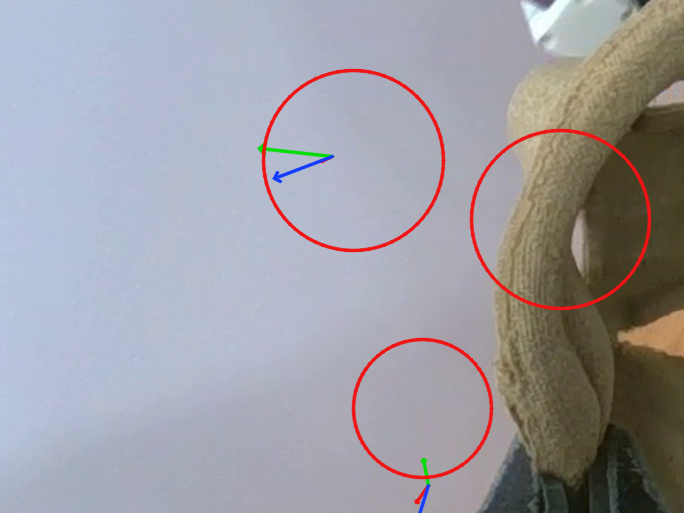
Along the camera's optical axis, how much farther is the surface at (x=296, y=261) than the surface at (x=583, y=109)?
24.1 inches
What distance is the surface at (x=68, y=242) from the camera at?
26.0 inches
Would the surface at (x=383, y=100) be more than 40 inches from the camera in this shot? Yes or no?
no
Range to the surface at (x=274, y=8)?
26.0 inches
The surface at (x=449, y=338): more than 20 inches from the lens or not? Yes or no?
yes
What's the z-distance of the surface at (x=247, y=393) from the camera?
28.9 inches
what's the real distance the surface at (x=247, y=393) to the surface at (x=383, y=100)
8.7 inches
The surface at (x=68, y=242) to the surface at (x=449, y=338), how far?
11.0 inches
